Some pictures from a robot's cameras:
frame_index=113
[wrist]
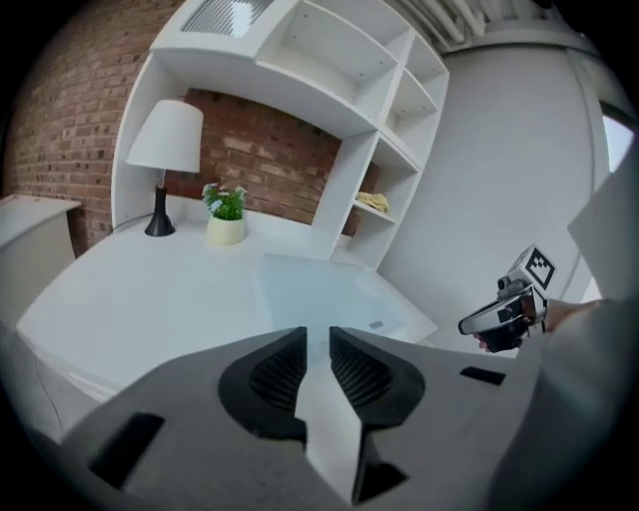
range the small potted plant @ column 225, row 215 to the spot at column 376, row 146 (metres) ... 0.574
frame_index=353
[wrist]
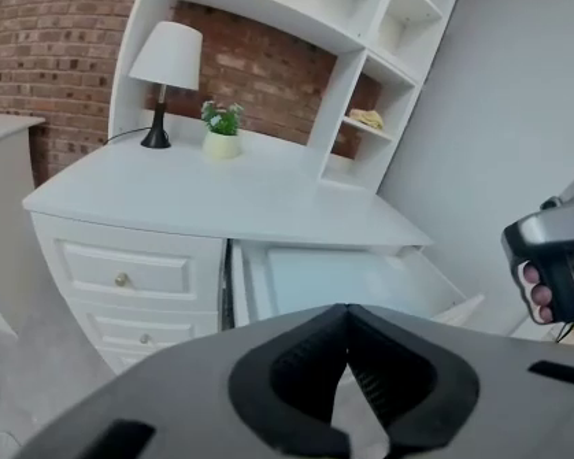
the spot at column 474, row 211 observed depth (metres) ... 0.642
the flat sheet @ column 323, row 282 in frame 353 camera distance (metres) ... 0.414
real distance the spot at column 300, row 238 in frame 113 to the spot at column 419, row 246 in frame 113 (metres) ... 0.707
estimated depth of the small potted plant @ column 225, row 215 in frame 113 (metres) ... 0.383
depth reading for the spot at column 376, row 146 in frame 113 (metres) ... 0.473
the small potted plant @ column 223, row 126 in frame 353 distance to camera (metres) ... 0.616
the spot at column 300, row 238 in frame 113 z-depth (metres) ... 0.703
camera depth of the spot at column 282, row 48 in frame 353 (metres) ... 0.683
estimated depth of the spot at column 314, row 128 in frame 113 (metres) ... 0.560
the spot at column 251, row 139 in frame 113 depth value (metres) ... 0.494
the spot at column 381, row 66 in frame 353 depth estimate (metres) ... 0.554
